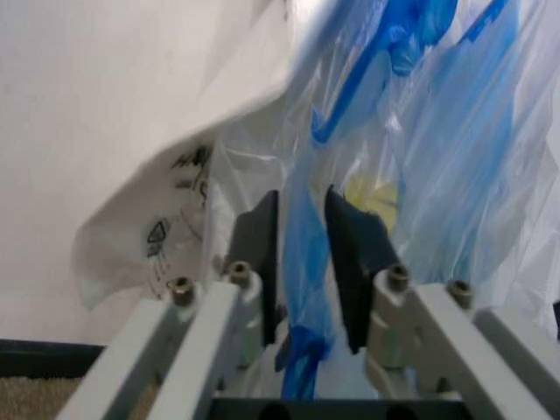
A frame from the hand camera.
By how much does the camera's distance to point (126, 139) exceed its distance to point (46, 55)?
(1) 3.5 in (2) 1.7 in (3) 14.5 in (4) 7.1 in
(2)
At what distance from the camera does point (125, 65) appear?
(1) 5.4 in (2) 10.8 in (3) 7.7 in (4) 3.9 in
(3)
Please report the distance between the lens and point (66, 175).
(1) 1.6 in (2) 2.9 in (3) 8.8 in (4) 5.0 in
(3)
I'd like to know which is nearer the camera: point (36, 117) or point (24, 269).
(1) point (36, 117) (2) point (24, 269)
(1)
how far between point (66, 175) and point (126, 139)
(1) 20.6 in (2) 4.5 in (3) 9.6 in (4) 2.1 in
(4)
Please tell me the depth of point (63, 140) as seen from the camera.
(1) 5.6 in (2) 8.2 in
(2)
